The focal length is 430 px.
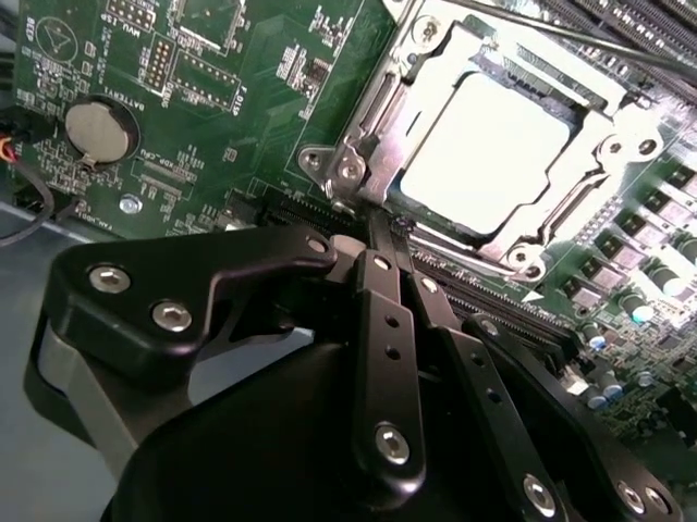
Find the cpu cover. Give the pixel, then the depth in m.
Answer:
(594, 163), 0.141 m

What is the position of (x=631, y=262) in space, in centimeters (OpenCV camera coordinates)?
(10.3, 0.1, 15.5)

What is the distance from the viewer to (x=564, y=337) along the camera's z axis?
0.18 m

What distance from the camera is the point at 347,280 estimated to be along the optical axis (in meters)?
0.11

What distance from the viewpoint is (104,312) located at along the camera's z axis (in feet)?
0.21

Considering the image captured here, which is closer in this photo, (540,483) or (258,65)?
(540,483)

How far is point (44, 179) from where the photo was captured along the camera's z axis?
15.4 cm

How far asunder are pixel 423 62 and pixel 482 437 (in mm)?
101

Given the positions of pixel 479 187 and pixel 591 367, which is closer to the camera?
pixel 479 187

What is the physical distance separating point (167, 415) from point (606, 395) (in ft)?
0.63

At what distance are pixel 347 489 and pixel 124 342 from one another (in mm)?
40

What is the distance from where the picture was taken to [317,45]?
0.13m

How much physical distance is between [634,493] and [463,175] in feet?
0.31

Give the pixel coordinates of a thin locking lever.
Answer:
(566, 37)

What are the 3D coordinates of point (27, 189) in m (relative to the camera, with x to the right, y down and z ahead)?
(-0.112, -0.024, 0.149)

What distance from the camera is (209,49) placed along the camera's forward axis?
12.9 centimetres

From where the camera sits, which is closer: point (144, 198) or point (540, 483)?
point (540, 483)

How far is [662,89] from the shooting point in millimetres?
129

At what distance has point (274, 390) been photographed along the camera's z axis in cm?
7.2

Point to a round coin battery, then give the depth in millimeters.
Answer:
[98, 126], 137 millimeters
